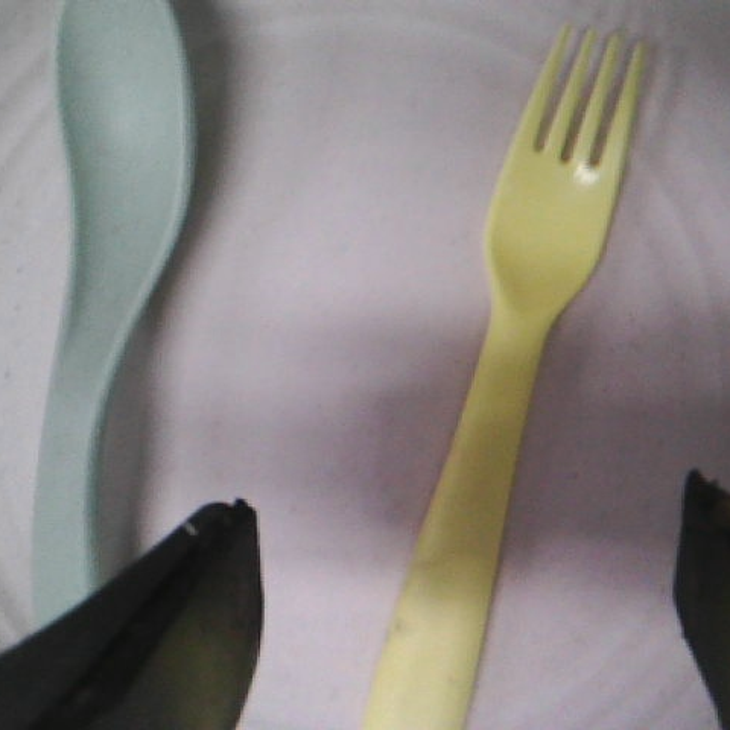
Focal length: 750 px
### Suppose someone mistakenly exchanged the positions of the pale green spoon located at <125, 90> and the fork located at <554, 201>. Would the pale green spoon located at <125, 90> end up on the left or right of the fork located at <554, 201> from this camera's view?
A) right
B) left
A

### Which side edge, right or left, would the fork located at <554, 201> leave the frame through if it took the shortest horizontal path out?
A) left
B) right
B

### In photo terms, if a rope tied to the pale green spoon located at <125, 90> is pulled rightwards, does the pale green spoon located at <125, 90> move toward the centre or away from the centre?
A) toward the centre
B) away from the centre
A

